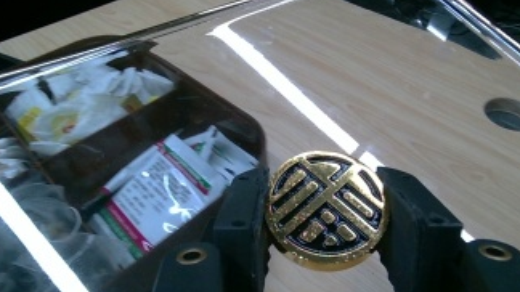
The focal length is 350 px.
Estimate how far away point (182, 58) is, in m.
0.422
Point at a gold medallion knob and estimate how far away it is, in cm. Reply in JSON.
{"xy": [326, 209], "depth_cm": 8.6}
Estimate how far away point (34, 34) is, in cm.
47.3
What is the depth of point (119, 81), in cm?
30.6
